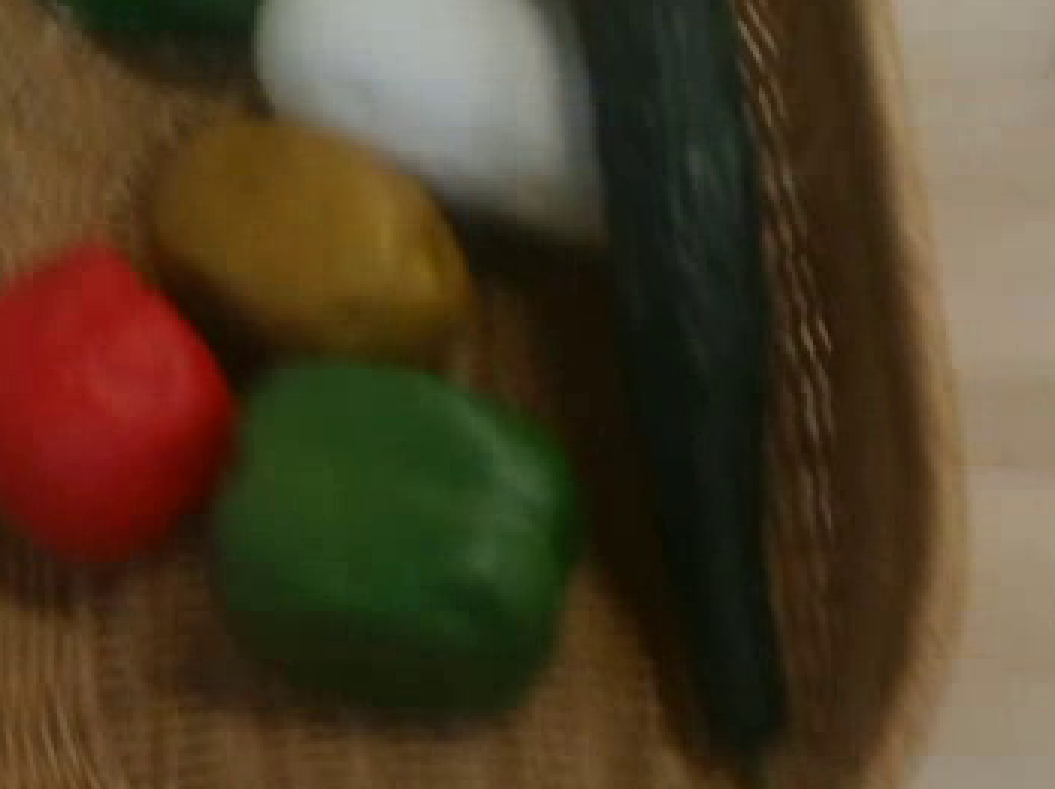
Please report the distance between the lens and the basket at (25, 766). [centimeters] It's 45.0 centimeters away.
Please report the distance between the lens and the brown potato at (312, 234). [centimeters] It's 44.4 centimeters away.
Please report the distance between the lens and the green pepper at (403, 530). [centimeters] It's 40.8 centimeters away.
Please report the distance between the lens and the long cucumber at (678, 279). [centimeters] It's 41.8 centimeters away.
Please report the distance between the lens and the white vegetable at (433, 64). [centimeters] It's 44.7 centimeters away.
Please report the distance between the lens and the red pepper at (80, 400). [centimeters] It's 42.6 centimeters away.
